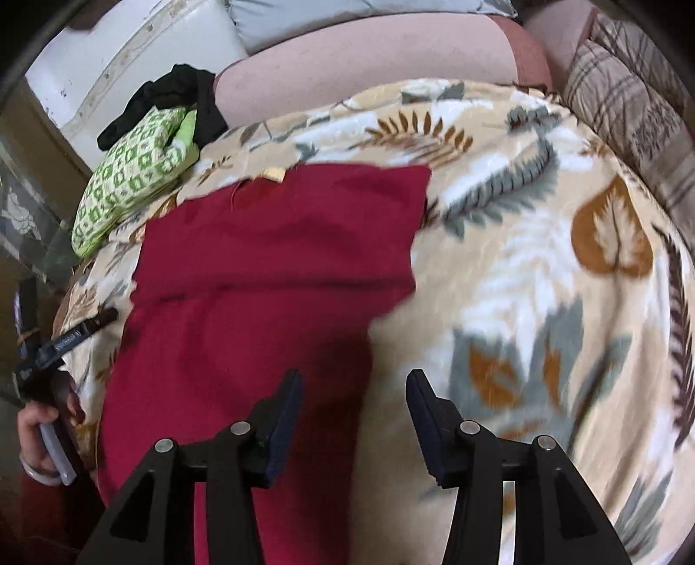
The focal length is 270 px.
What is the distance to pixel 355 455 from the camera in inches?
5.99

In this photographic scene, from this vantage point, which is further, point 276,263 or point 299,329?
point 276,263

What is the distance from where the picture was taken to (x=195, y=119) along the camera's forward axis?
1.506 feet

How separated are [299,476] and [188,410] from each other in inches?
4.68

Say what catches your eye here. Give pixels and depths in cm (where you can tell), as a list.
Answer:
- garment (269, 270): 21.9 cm
- plaid cushion (629, 100)

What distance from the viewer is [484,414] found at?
0.141 m

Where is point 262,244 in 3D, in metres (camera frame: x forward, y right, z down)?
(0.245, -0.084, -0.062)

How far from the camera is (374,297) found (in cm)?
18.9

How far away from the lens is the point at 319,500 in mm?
138

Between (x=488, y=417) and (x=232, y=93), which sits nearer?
(x=488, y=417)

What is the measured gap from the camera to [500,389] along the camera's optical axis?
0.145 metres

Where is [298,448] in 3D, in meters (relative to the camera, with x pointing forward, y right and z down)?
(0.158, -0.033, 0.092)

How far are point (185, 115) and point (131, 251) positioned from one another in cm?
38.5

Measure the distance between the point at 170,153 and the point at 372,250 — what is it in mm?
542

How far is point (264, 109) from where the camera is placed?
41.4 centimetres

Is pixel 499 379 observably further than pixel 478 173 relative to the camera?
No

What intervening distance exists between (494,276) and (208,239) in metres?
0.296

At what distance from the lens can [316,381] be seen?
178mm
